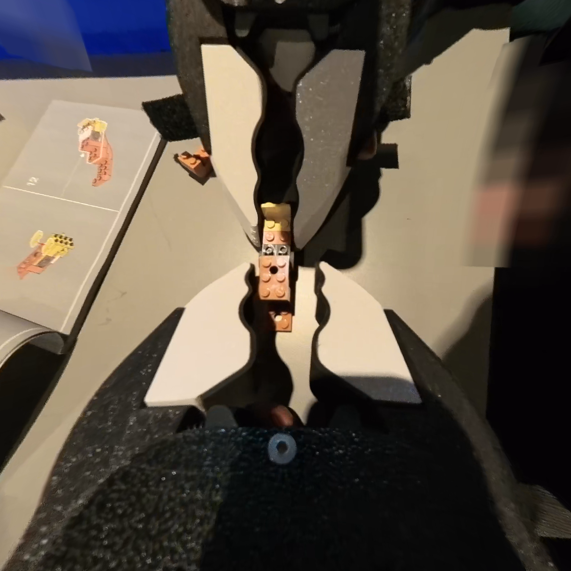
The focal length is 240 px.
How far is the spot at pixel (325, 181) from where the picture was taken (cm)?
about 11.9cm

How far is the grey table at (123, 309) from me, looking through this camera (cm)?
about 16.2cm

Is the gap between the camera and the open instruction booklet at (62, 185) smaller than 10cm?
no

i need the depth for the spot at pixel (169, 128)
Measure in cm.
about 16.1cm

